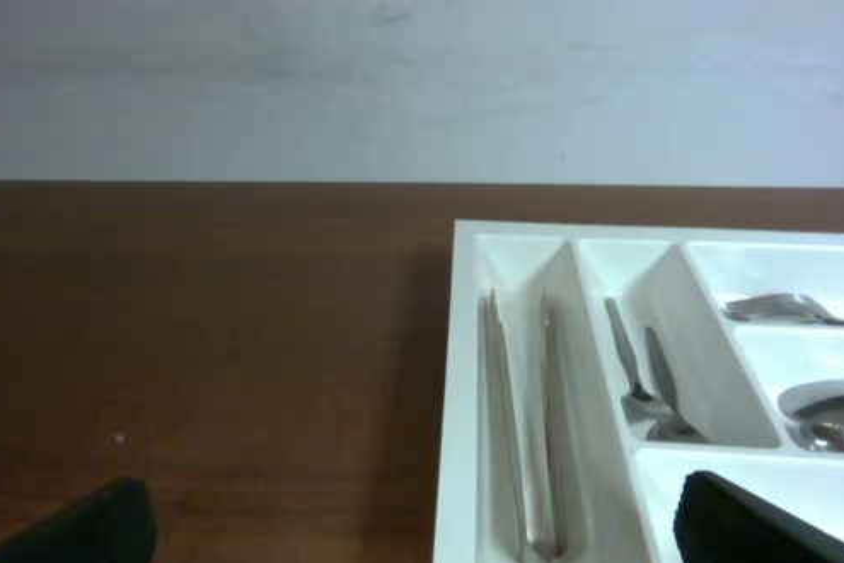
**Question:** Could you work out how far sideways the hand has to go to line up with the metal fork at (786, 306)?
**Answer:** Right 28.0 centimeters

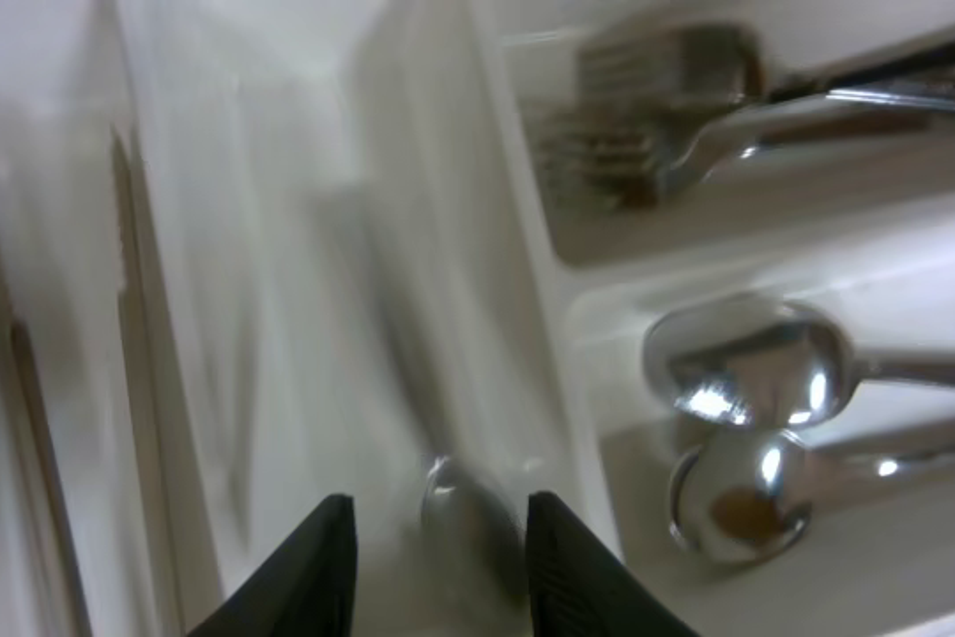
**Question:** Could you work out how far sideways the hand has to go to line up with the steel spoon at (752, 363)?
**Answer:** Right 10.0 centimeters

